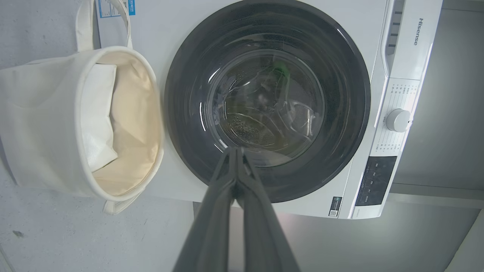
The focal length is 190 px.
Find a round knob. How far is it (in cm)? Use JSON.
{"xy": [397, 120], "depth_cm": 43.6}
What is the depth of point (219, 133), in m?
0.508
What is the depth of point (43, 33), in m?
0.375
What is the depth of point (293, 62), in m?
0.442
